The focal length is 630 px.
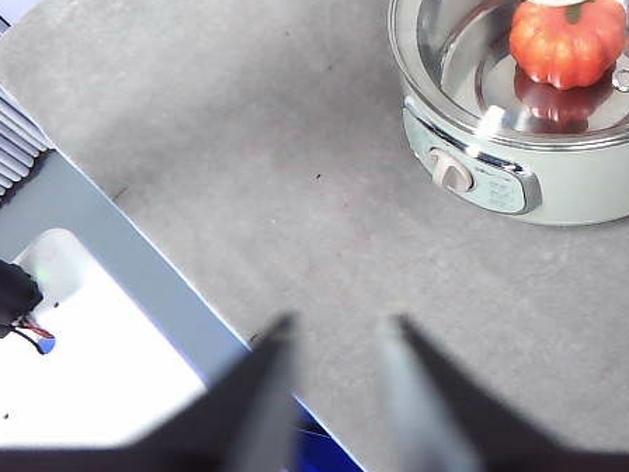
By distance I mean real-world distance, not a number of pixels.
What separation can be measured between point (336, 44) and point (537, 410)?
391 millimetres

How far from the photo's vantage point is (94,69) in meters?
0.721

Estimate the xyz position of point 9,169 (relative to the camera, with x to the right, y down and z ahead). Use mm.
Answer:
(-768, -170, 1633)

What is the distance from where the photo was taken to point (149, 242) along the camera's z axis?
606mm

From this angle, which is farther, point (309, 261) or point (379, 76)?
point (379, 76)

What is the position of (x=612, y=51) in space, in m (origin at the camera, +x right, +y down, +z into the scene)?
(0.216, -0.134, 0.445)

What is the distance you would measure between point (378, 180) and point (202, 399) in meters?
0.478

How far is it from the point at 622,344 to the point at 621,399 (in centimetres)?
3.8

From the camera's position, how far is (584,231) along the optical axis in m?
0.486

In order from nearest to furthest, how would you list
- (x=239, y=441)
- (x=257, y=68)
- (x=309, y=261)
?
(x=239, y=441) → (x=309, y=261) → (x=257, y=68)

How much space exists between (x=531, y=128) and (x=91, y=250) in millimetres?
418

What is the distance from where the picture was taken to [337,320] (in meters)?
0.521

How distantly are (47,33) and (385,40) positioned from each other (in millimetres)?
425

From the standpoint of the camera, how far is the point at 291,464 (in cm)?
51.0

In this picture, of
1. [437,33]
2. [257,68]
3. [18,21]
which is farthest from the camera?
[18,21]

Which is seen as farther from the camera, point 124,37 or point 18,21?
point 18,21

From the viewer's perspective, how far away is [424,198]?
1.768 ft

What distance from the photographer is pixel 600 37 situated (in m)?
0.438

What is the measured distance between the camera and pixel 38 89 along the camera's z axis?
73.6 centimetres

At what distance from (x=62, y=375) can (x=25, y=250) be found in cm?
14.4

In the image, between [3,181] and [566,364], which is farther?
[3,181]

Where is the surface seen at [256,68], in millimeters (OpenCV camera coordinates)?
(-60, -174, 652)

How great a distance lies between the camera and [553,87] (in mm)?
487
